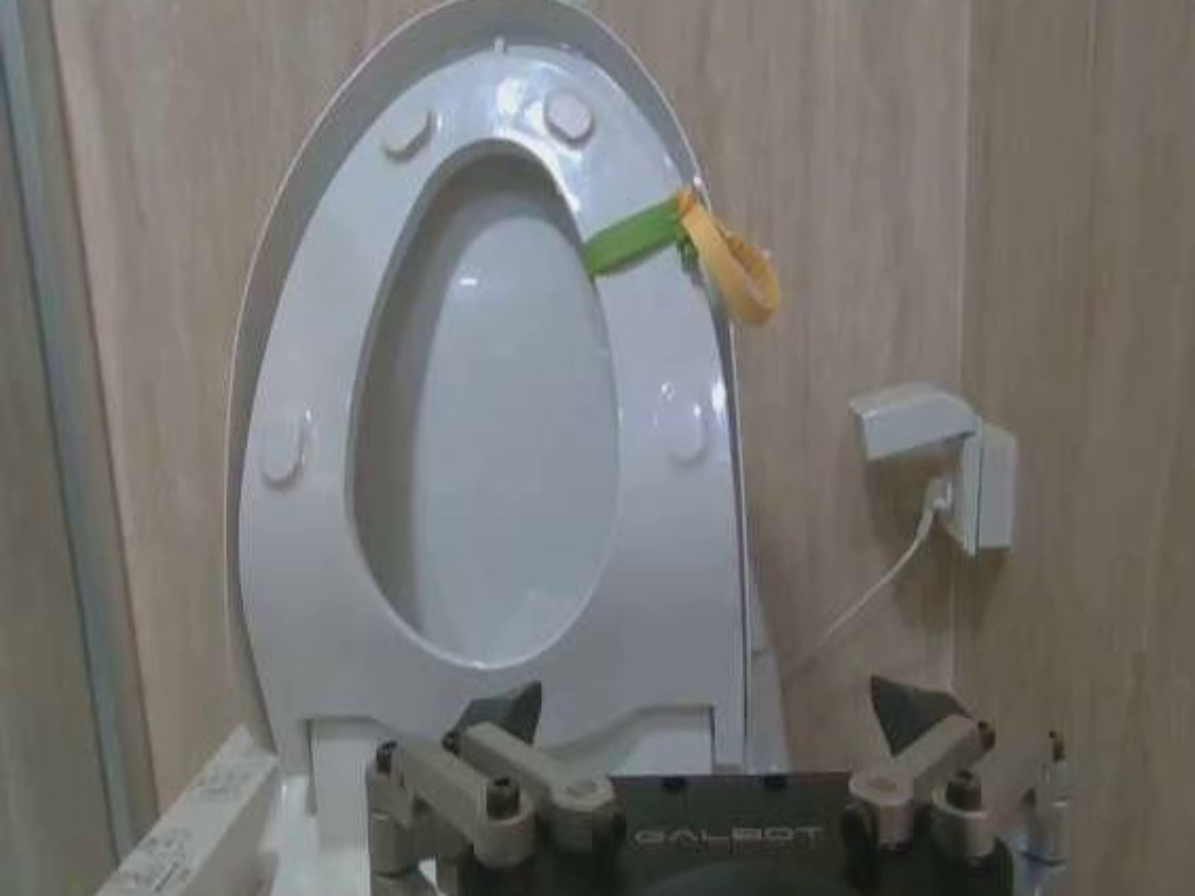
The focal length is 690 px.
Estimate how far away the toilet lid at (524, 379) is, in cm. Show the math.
Actual span ≈ 36.6 cm
Edges: (233, 381), (730, 378)
Apparent span = √((730 - 233)² + (381 - 378)²) = 497 px
Distance = focal length · actual span / apparent span = 690 · 36.6 / 497 = 50.8 cm
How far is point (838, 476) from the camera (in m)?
0.801
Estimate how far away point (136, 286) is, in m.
0.807
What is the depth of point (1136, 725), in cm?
56.4
